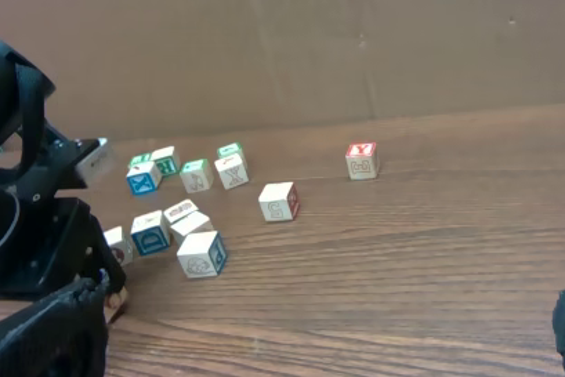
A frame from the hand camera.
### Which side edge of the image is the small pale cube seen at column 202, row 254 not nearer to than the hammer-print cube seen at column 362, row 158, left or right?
right

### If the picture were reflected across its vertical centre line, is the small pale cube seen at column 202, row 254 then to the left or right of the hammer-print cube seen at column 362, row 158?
right

